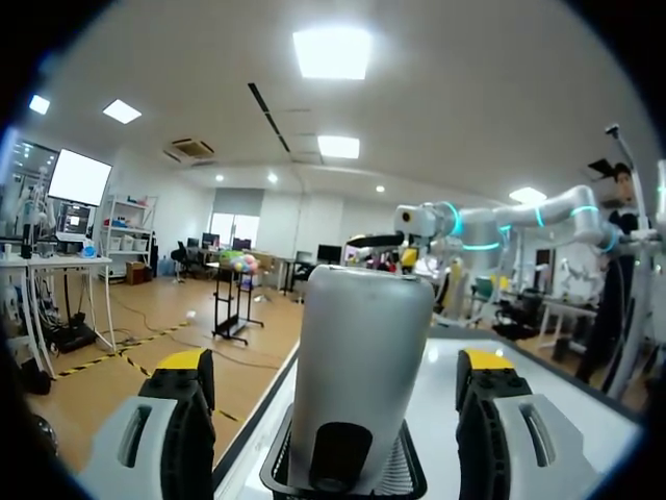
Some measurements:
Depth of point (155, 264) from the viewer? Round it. ~3.5 meters
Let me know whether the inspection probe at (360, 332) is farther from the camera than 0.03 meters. yes
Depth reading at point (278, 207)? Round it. ~5.0 meters
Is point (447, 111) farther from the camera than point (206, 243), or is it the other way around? point (206, 243)
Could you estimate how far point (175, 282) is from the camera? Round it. ~3.5 meters
